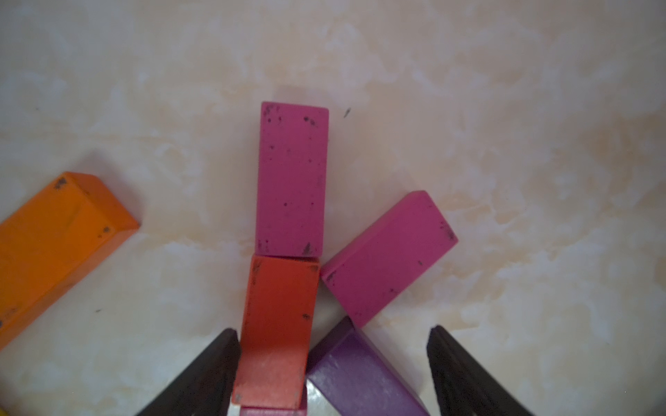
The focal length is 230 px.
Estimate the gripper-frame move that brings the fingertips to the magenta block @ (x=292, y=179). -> 1.7 centimetres left, then 5.4 centimetres up, then 3.2 centimetres forward.
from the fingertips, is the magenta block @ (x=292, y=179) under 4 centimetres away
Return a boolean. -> False
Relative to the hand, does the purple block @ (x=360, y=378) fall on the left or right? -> Right.
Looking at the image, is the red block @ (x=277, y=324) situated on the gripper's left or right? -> Left.
